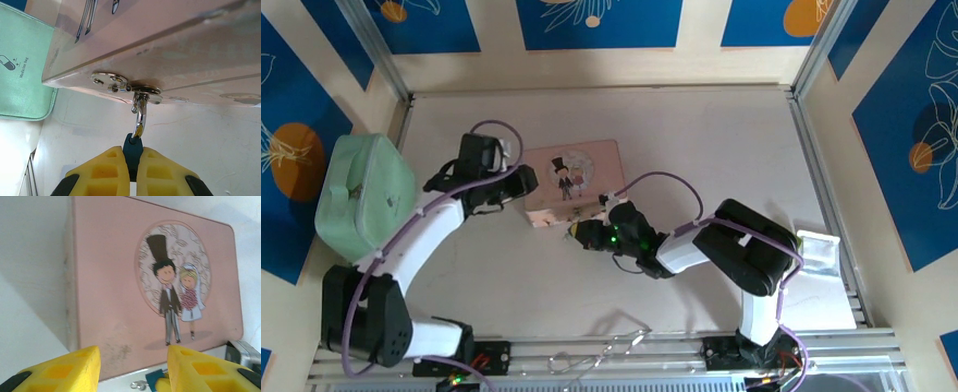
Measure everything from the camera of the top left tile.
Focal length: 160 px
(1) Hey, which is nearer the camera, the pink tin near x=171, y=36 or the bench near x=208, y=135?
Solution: The pink tin
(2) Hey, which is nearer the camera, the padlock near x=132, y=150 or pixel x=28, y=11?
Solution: The padlock near x=132, y=150
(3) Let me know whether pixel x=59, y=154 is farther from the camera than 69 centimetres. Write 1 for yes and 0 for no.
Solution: 0
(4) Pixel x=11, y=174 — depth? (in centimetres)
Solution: 53.8 centimetres
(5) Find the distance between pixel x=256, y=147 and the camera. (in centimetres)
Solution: 8.3 centimetres
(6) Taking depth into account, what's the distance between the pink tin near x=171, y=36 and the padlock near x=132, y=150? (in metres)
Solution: 0.065 metres
